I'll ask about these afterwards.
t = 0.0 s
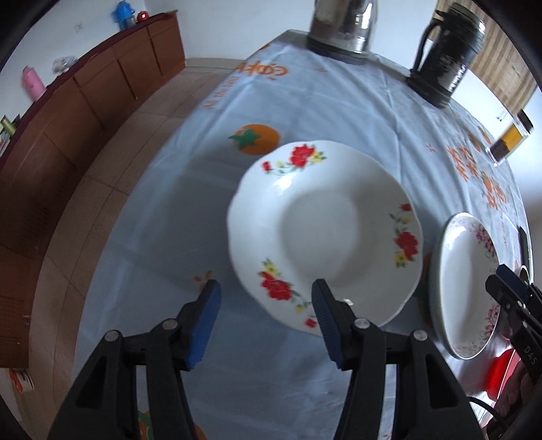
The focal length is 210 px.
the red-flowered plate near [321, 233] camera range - 185 mm.
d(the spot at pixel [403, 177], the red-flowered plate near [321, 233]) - 149 mm.
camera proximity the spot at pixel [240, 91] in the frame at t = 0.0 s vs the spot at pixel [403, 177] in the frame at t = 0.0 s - The spot at pixel [403, 177] in the frame at t = 0.0 s.
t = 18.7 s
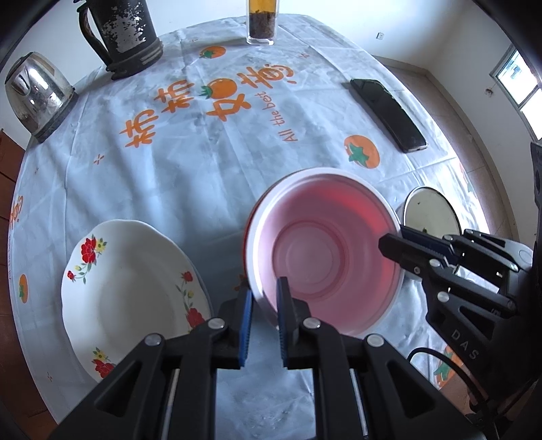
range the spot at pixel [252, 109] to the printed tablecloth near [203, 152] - 92 mm.
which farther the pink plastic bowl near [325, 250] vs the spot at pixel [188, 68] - The spot at pixel [188, 68].
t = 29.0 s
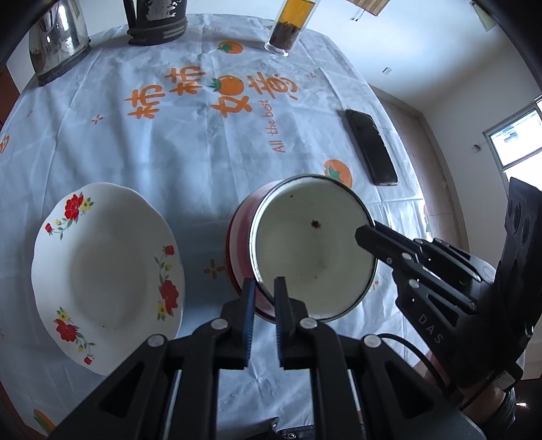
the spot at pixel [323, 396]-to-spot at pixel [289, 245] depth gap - 137 mm.
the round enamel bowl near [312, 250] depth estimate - 183 mm.
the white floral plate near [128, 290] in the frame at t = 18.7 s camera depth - 165 mm.
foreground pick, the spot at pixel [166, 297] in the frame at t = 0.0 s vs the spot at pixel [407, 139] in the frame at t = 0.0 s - The spot at pixel [166, 297] in the frame at t = 0.0 s.
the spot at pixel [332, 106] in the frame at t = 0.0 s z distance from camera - 257 mm.
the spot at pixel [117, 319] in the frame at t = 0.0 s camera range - 151 mm.
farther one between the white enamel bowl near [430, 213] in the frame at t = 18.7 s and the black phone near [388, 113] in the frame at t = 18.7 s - The black phone.
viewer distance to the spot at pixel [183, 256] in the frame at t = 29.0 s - 200 mm.
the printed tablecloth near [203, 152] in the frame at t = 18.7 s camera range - 222 mm.
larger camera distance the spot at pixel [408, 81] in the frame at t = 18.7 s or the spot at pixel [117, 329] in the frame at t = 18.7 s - The spot at pixel [408, 81] in the frame at t = 18.7 s.
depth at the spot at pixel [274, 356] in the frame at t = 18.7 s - 173 mm.
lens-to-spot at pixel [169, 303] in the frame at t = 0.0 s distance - 161 mm.
